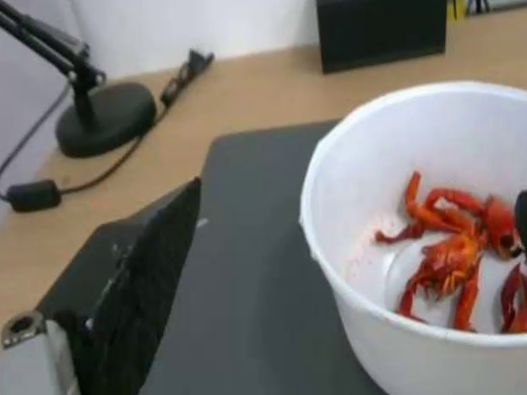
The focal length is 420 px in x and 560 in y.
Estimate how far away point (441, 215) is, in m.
0.38
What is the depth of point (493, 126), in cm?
36.6
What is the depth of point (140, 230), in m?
0.10
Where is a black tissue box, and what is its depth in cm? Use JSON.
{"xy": [385, 18], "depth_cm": 62.2}
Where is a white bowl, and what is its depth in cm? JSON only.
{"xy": [484, 138], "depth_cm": 37.1}
